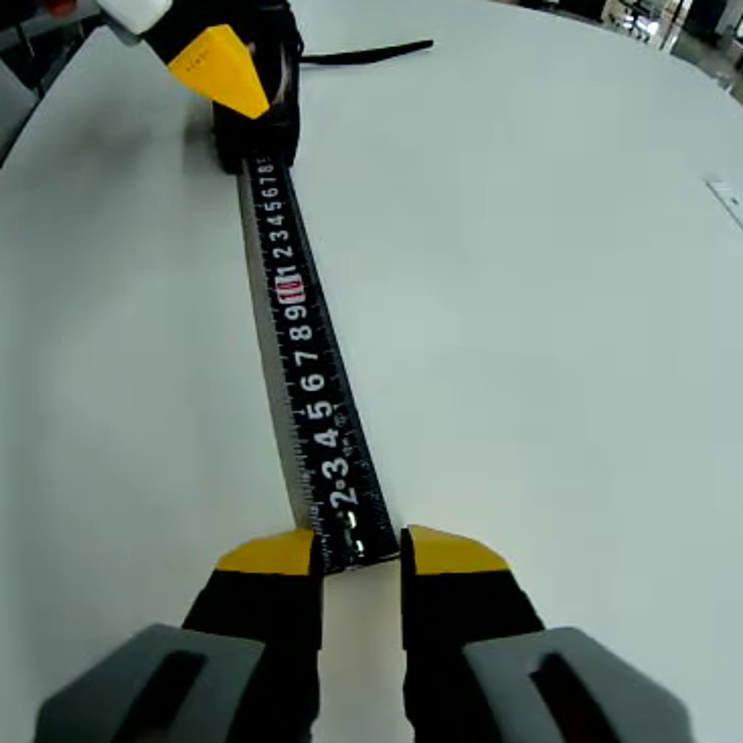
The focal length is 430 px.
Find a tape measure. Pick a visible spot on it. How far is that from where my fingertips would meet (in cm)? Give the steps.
Where the fingertips would meet: at (380, 524), depth ≈ 12.5 cm
Tape measure: at (324, 450), depth ≈ 12.6 cm
Forward = object depth - fingertip depth = 12.6 - 12.5 = 0.1 cm
Right of the fingertips ≈ -1.7 cm
Down from the fingertips ≈ -2.5 cm
Distance = √(forward² + right² + down²) = √(0.1² + (-1.7)² + (-2.5)²) = 3.0 cm
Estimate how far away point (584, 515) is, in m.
0.137
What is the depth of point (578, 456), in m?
0.149
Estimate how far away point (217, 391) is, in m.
0.149
